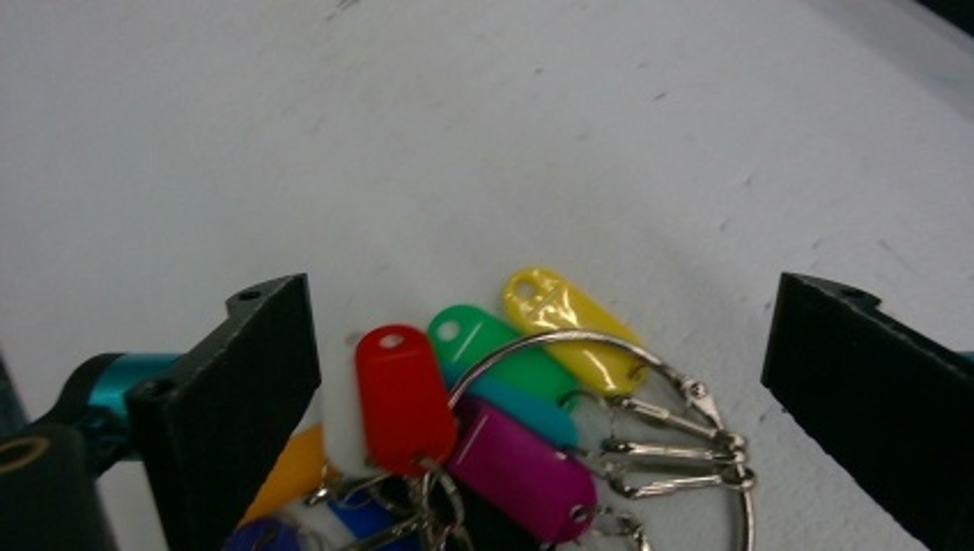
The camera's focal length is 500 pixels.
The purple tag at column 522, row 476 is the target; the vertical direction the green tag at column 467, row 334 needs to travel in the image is down.
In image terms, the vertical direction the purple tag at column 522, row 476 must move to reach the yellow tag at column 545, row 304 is up.
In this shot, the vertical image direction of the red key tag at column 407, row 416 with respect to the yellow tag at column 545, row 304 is down.
